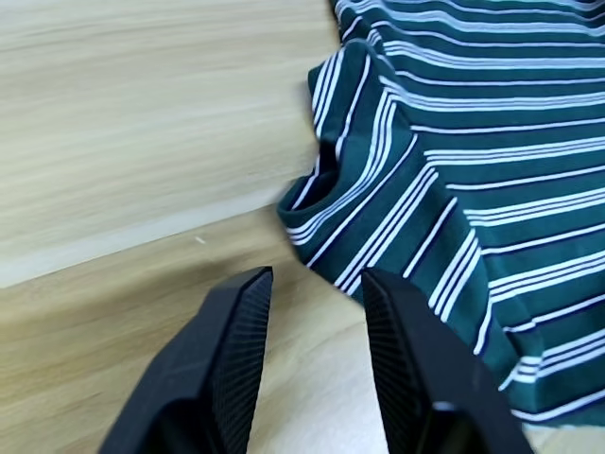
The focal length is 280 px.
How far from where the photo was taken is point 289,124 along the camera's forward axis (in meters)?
0.156

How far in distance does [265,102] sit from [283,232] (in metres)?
0.075

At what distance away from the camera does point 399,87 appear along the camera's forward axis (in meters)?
0.173

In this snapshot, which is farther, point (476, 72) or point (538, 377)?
point (476, 72)

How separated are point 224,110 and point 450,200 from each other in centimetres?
12.7

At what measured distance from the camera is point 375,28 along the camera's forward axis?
18.3cm

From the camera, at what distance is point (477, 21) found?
0.712 feet

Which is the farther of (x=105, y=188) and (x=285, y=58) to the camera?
(x=285, y=58)

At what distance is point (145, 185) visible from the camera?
0.132 meters

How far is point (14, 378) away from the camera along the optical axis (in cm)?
10.1

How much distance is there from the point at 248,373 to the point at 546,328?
0.158m

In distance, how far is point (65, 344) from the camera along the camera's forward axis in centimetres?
10.8

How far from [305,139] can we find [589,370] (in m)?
0.189

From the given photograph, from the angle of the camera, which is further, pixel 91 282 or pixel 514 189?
pixel 514 189

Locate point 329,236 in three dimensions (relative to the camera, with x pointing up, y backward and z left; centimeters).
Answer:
(0.3, -13.5, -1.1)

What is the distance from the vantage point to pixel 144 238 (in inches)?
4.92

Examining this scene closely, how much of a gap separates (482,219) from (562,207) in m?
0.059

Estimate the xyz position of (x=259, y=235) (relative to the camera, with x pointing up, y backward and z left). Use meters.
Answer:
(0.004, -0.136, 0.023)

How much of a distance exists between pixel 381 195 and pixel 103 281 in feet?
0.426

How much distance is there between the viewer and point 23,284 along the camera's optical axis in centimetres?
11.0

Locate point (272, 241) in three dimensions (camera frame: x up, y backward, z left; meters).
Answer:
(0.001, -0.136, 0.016)
